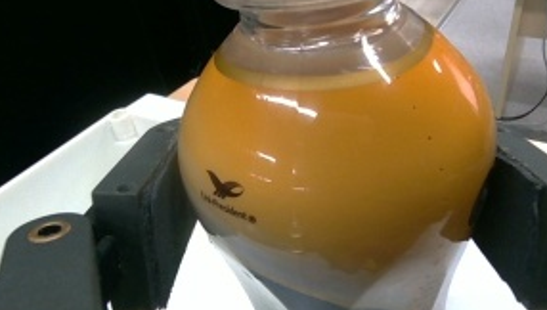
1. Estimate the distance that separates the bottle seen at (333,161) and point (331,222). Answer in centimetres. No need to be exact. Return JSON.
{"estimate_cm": 1}
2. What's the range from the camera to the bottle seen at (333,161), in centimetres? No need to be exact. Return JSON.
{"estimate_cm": 6}
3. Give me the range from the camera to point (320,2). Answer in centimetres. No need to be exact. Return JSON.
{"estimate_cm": 6}
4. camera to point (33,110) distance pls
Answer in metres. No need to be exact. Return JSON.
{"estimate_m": 1.14}
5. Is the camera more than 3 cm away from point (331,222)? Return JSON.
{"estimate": true}
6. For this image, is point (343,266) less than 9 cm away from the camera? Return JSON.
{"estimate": true}
